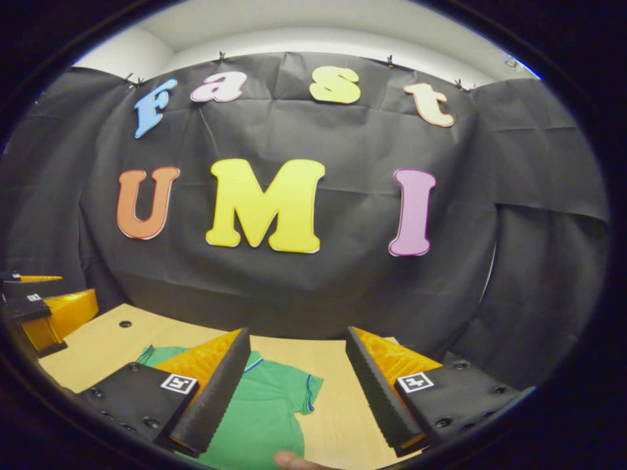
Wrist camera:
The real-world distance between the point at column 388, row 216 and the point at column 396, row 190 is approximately 101 millimetres.
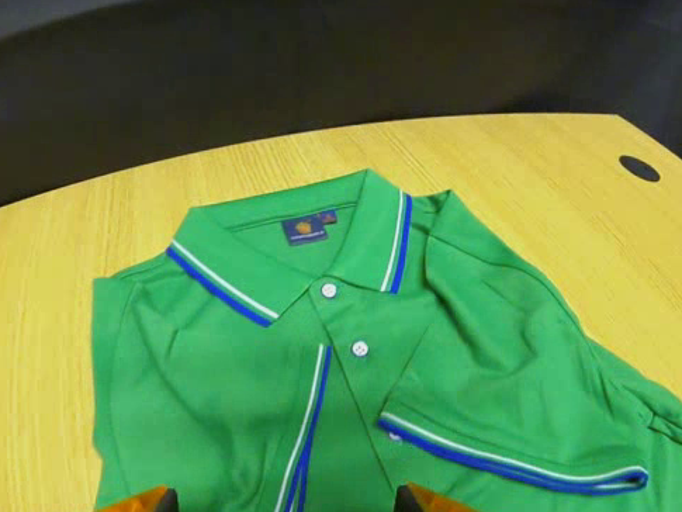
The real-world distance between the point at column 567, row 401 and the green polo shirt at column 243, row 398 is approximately 182 millimetres.
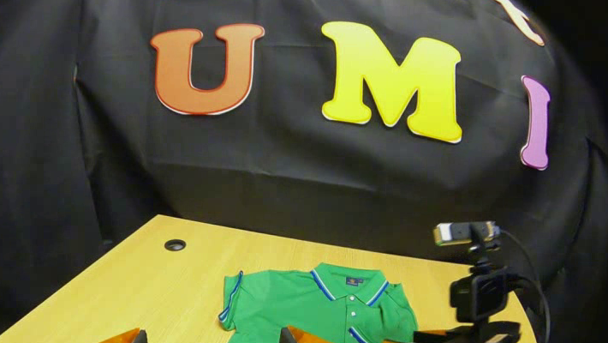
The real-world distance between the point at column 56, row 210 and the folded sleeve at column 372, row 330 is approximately 818 millimetres.
